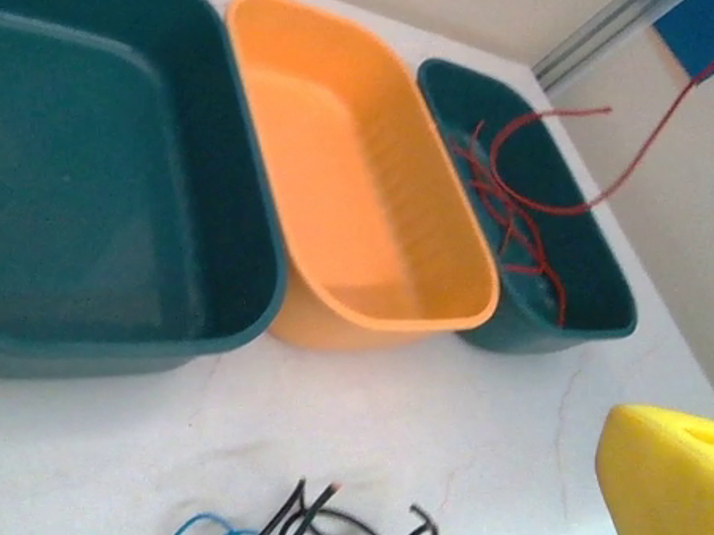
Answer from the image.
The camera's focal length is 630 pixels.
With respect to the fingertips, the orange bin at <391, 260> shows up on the right side of the frame.
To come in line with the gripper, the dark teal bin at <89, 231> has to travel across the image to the right.
